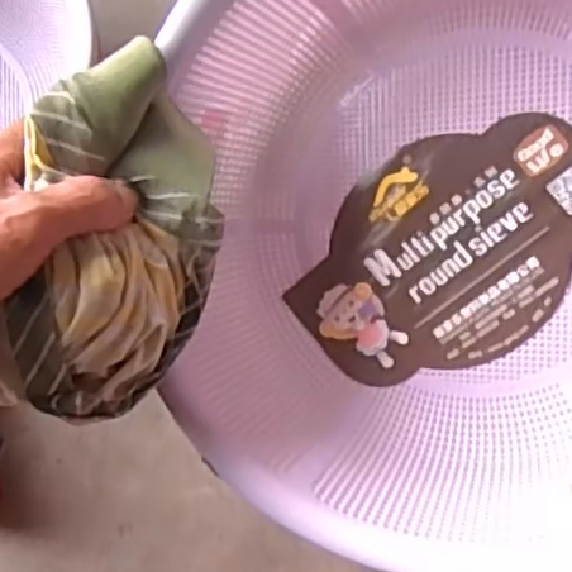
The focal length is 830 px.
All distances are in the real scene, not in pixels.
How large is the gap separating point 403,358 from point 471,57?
0.183 m

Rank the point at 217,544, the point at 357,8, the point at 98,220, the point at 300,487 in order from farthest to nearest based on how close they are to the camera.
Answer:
the point at 217,544 > the point at 357,8 > the point at 300,487 > the point at 98,220

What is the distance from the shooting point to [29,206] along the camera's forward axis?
0.359m

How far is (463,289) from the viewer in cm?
51.2

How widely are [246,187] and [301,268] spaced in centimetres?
6.4

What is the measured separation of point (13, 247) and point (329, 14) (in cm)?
25.4

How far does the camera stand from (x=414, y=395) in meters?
0.528

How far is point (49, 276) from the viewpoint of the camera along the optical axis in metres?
0.376

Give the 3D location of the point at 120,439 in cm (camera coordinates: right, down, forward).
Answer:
(-15.2, 14.1, 74.2)

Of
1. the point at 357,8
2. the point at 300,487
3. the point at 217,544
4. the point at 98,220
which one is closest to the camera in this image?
the point at 98,220

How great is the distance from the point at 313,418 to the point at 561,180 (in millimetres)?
196

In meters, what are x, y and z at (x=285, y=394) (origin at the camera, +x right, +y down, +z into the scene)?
(-0.001, 0.068, 0.517)

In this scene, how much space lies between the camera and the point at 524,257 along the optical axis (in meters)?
0.499

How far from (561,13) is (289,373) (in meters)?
0.255

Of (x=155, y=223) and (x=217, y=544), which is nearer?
(x=155, y=223)

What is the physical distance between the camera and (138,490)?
0.737 m

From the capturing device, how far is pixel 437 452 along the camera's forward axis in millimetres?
504

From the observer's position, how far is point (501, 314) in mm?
507

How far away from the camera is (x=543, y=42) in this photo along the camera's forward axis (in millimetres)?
491

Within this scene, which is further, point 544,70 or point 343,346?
point 343,346

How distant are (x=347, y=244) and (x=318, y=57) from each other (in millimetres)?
115

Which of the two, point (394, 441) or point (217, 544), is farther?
point (217, 544)

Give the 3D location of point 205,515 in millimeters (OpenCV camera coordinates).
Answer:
(-74, 209, 741)
